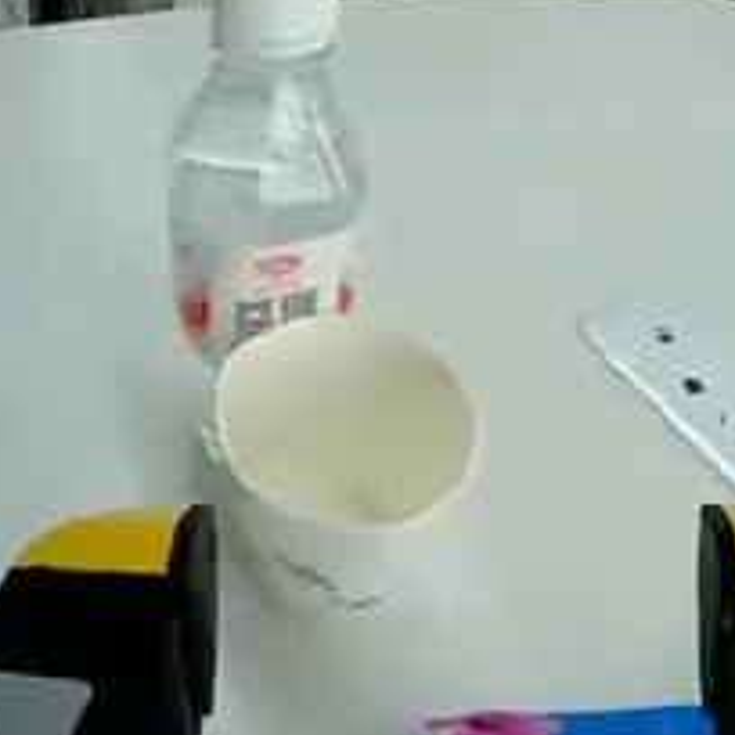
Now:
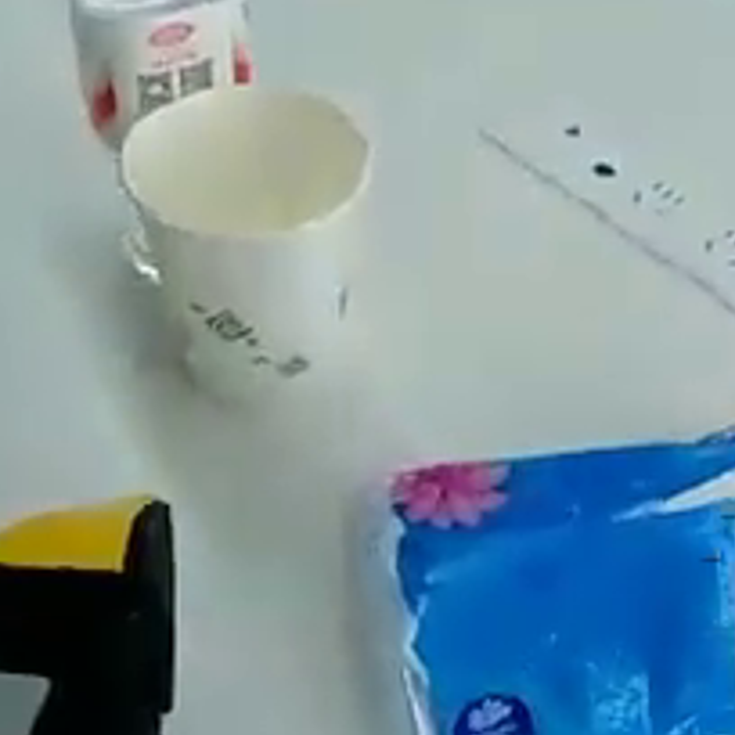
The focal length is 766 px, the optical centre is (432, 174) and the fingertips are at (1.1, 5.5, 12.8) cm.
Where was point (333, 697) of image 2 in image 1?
out of view
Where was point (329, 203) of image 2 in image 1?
[429, 499]
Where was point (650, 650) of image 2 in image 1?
out of view
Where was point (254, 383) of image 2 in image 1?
[323, 609]
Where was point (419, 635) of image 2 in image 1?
out of view
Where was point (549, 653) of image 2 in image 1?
out of view
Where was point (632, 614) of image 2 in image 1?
out of view
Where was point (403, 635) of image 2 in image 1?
out of view
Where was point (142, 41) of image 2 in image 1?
[245, 267]
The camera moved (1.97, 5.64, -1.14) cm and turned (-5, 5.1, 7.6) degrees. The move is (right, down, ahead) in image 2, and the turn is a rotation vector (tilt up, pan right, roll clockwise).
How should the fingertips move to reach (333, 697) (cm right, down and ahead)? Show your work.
Same point in image 1: out of view, so can't triangulate
Estimated depth ≈ 16.2 cm
Right of the camera ≈ -2.6 cm
Down from the camera ≈ 13.4 cm
From the fingertips = (right, down, depth) − fingertips = (-2.6, 13.4, 16.2) − (1.1, 5.5, 12.8) = (-3.7, 7.9, 3.4) cm
Would closing now pinch that exact spot? no
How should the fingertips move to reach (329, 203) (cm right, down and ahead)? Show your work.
Same point in image 1: (429, 499)
Lens distortion: too large to triangulate
Estimated depth ≈ 20.5 cm
Right of the camera = (x − centre x) × depth ÷ focal length = (329 − 432) × 20.5 ÷ 766 = -2.8 cm
Down from the camera = (y − centre y) × depth ÷ focal length = (203 − 174) × 20.5 ÷ 766 = 0.8 cm
From the fingertips = (right, down, depth) − fingertips = (-2.8, 0.8, 20.5) − (1.1, 5.5, 12.8) = (-3.9, -4.7, 7.7) cm
Would closing now pinch that exact spot? no
